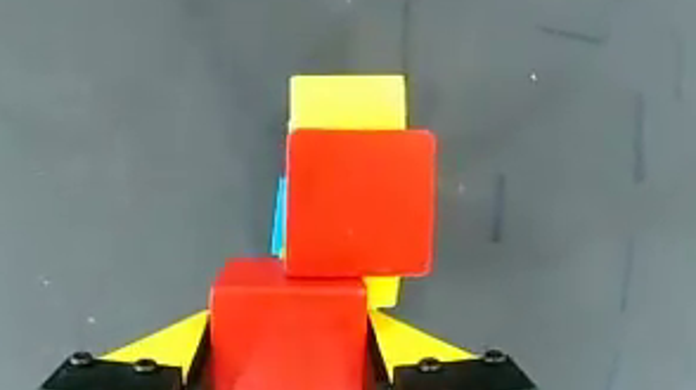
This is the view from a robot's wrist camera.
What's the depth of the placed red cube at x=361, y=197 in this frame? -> It's about 3.8 in away.
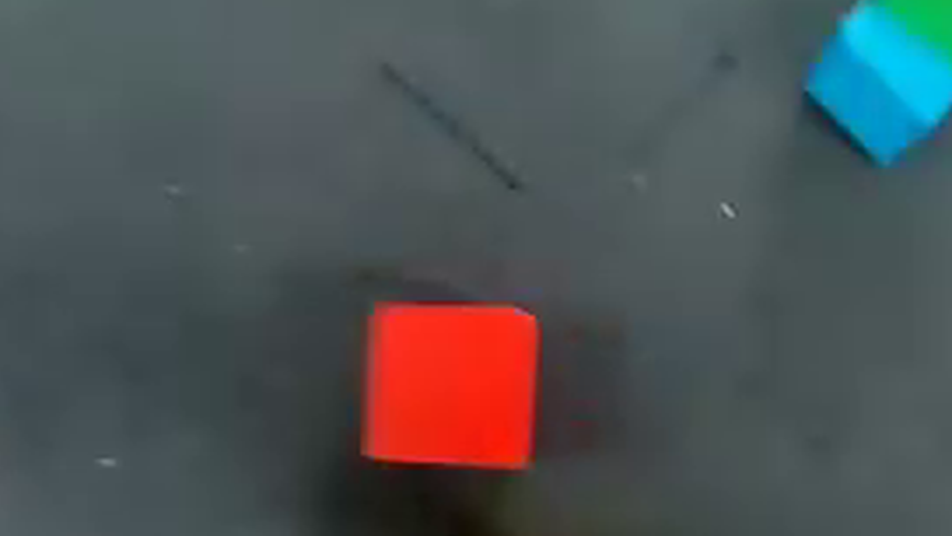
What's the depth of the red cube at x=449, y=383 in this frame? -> It's about 5.5 in away.
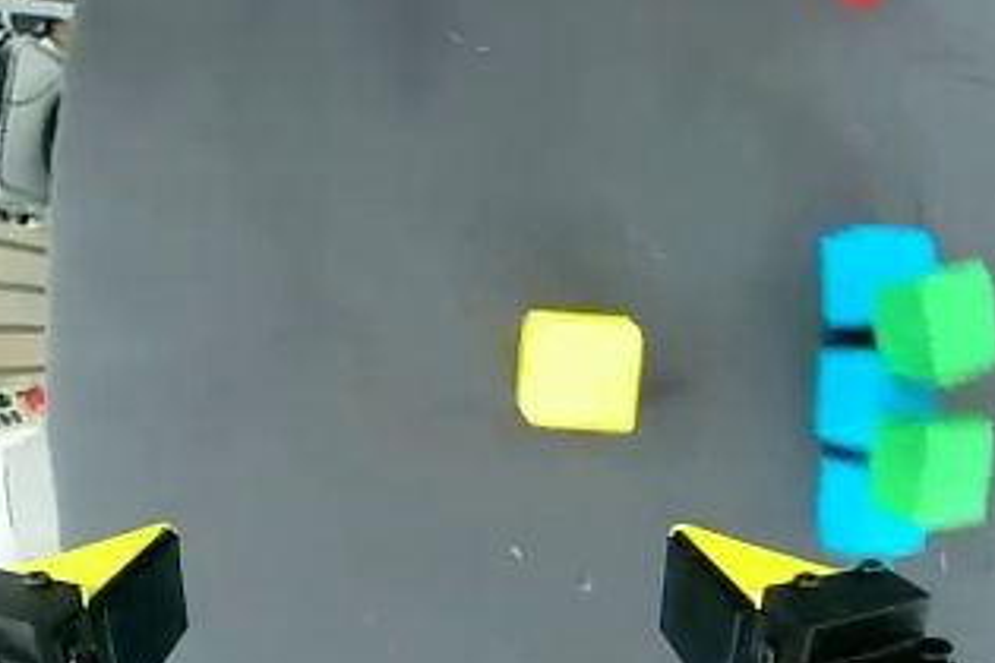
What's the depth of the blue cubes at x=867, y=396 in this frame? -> It's about 7.0 in away.
